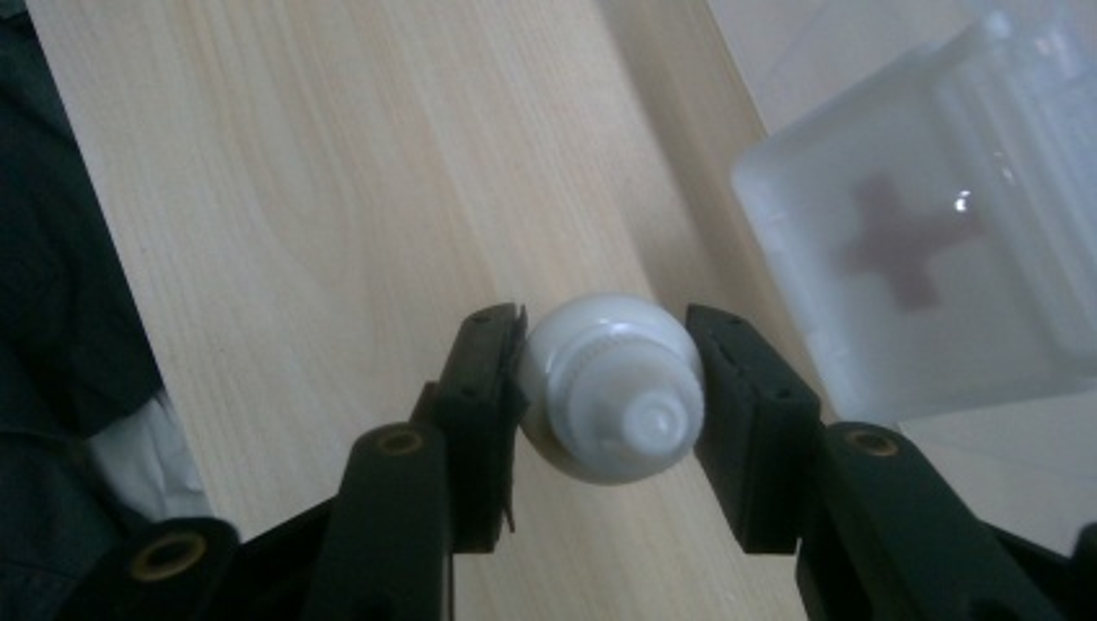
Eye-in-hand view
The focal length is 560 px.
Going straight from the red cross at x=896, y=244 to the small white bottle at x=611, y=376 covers 8.0 cm.
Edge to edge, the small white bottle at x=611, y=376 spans 2.7 cm.
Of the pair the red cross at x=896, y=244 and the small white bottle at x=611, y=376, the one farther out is the red cross.
